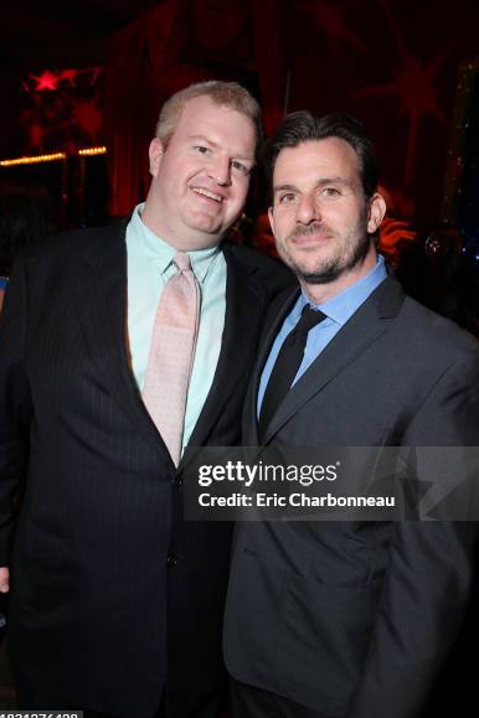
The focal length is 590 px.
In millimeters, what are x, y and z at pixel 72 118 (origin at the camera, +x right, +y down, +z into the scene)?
(-2623, -3784, 9289)

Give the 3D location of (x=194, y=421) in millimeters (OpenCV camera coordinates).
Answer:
(-107, 146, 1394)

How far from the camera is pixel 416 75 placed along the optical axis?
162 inches

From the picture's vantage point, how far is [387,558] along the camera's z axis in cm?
119

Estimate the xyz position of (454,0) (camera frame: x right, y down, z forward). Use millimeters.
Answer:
(1467, -2444, 4014)

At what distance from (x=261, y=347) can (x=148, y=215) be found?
47 cm

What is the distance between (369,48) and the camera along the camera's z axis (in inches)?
171

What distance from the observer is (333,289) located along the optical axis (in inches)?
54.7

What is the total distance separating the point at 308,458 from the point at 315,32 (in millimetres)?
4526

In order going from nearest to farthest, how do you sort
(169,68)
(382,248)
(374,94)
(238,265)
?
(238,265)
(382,248)
(374,94)
(169,68)

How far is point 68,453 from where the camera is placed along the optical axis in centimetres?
136

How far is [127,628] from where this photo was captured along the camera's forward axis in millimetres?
1356

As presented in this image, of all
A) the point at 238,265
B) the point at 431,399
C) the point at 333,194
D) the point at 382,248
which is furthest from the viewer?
the point at 382,248

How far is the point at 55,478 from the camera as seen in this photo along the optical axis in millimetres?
1380

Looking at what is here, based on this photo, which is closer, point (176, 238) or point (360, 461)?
point (360, 461)

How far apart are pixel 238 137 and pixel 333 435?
2.77ft

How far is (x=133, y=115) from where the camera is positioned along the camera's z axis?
24.7 ft

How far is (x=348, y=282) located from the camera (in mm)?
1397

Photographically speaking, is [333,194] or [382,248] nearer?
[333,194]

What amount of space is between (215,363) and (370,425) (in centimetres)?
45

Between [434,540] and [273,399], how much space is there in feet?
1.44

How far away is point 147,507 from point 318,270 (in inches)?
26.1

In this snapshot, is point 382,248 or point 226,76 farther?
point 226,76
